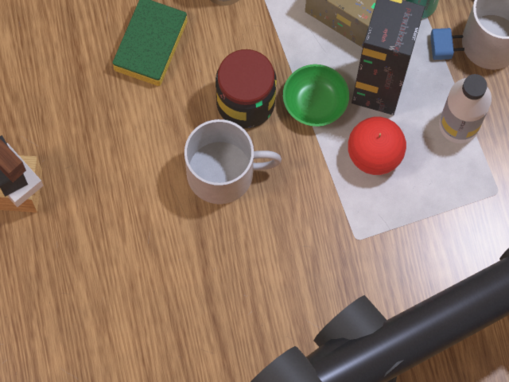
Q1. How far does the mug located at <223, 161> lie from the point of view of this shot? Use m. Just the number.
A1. 2.01

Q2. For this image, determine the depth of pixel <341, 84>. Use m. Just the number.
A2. 2.03

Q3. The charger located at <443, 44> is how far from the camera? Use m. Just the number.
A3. 2.04

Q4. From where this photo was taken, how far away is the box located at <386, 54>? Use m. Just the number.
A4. 1.85

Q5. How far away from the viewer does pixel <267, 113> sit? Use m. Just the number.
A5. 2.00

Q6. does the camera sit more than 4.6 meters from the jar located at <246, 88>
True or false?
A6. False.

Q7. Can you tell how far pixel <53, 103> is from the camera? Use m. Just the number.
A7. 2.03

